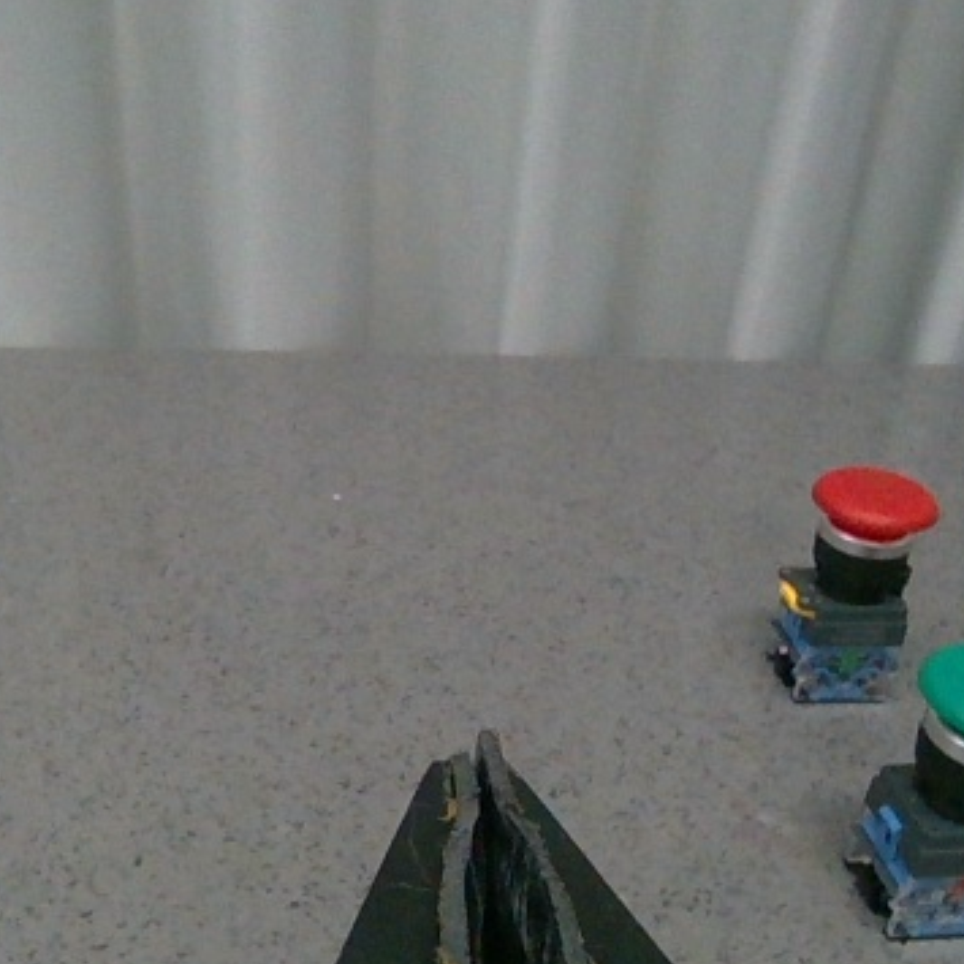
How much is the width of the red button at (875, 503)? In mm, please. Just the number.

37

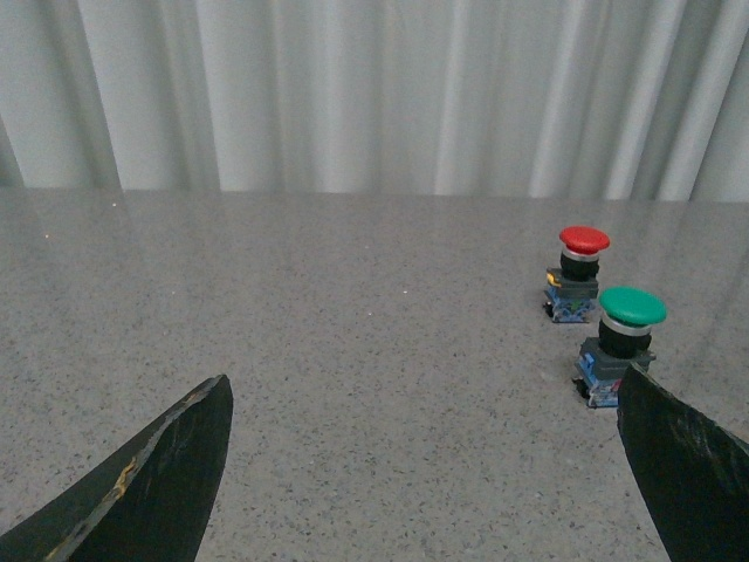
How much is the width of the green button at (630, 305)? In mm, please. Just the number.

37

